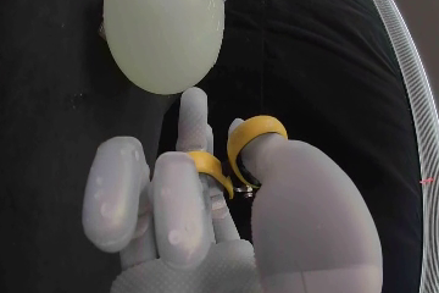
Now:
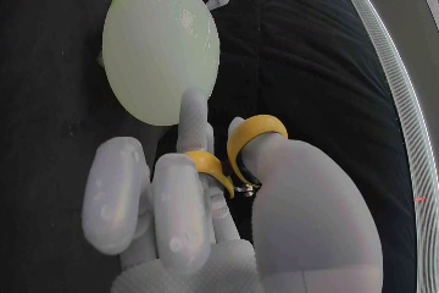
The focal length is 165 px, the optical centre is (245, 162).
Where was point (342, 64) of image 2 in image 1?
[349, 38]
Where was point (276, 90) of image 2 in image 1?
[282, 64]
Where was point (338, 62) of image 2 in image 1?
[346, 37]
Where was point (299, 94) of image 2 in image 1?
[306, 68]
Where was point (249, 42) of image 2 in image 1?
[254, 15]
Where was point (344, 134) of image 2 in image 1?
[352, 110]
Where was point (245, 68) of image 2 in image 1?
[250, 42]
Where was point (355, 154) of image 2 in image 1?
[363, 130]
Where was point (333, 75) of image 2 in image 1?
[341, 49]
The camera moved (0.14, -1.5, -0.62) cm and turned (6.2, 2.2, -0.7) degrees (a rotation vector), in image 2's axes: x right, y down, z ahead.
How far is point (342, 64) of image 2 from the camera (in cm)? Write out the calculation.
Match in image 1: (349, 38)
Lens distortion: too large to triangulate
Depth ~ 108.8 cm
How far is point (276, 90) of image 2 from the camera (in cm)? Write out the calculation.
Match in image 1: (282, 64)
Lens distortion: too large to triangulate
Depth ~ 87.4 cm
